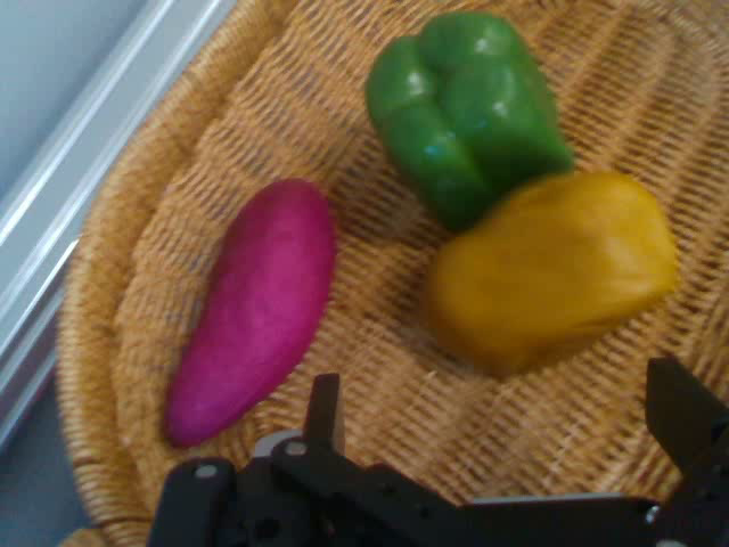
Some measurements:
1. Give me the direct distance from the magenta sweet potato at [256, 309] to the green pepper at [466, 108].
about 0.102m
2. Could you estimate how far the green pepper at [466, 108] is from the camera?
about 0.233m
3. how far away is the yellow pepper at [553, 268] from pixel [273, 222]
about 0.104m
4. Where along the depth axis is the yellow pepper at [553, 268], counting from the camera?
about 0.232m
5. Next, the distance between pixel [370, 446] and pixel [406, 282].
about 0.069m
